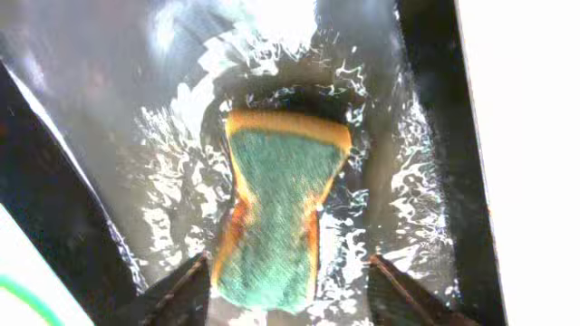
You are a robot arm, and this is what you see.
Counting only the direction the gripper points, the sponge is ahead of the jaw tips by 0.038 m.
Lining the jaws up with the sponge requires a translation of 0.000 m to the right and 0.028 m up.
